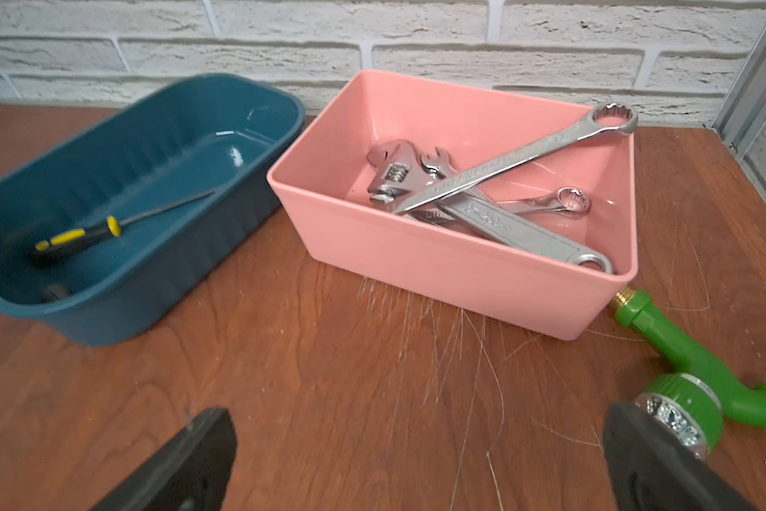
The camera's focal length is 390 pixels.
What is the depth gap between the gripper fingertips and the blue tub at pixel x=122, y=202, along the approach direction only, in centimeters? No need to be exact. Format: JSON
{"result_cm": 27}
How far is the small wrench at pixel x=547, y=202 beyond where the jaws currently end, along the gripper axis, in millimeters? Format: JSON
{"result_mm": 256}
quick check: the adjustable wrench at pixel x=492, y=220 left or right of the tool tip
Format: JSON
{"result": "right"}
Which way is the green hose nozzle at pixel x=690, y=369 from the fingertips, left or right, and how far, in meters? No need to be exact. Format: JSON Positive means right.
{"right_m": 0.16}
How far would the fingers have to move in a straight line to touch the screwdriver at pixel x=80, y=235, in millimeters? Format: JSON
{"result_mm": 374}
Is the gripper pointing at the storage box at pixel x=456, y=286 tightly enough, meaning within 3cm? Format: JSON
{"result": false}
